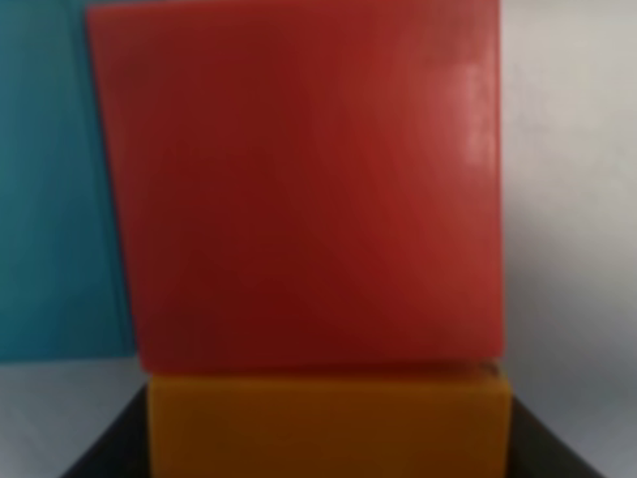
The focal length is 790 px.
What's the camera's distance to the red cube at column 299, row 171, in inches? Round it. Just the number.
3

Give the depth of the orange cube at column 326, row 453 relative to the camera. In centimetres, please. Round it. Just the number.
9

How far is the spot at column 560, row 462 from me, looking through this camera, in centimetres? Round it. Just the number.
9

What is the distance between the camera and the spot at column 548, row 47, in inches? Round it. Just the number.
5

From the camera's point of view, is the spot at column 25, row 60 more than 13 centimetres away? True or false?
False

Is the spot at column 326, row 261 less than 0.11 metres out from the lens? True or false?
True

